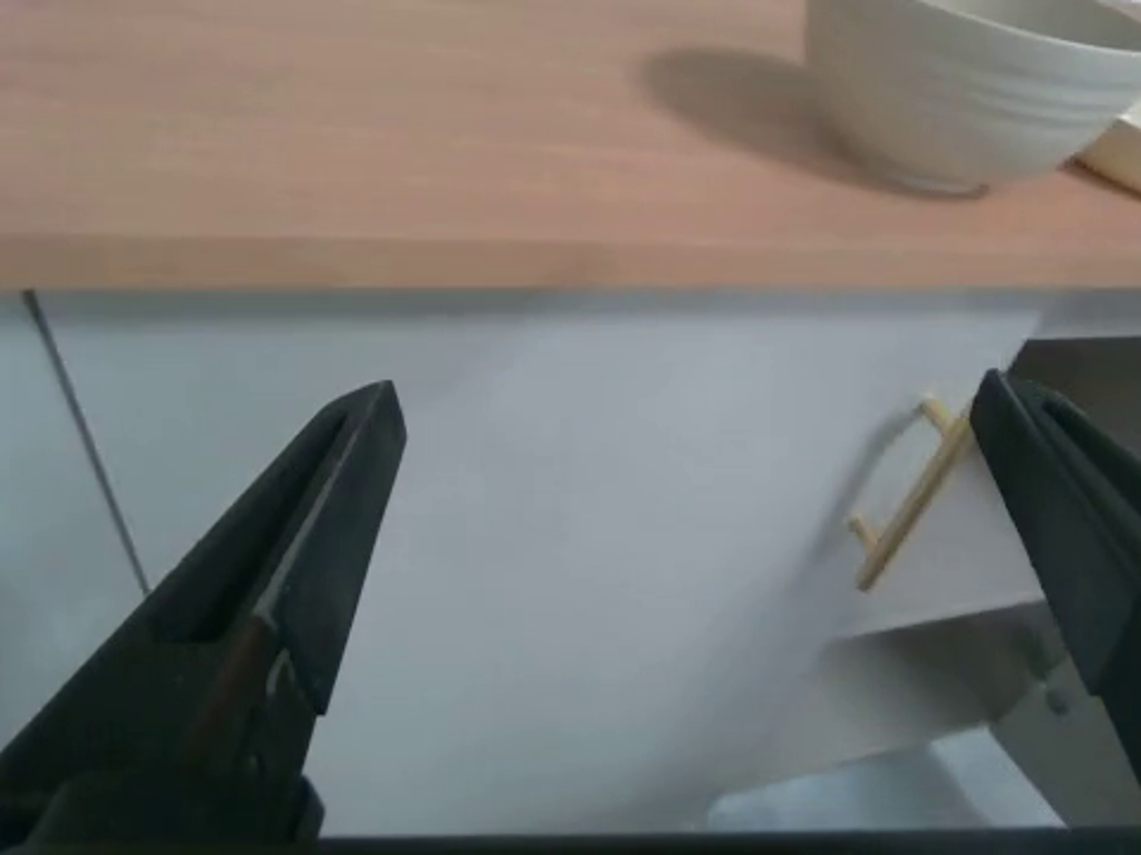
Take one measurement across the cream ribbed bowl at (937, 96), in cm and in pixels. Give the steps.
True size ≈ 10.6 cm
Edge pixels: (816, 96), (1139, 96)
Size in pixels = 1139 - 816 = 323 px
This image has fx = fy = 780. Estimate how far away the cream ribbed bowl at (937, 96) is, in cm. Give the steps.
Distance = focal length · true size / size in pixels = 780 · 10.6 / 323 = 25.6 cm
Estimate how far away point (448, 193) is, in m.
0.220
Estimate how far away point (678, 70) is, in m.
0.351
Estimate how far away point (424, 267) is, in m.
0.202
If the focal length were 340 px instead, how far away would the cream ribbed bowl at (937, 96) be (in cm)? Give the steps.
Distance = focal length · true size / size in pixels = 340 · 10.6 / 323 = 11.2 cm
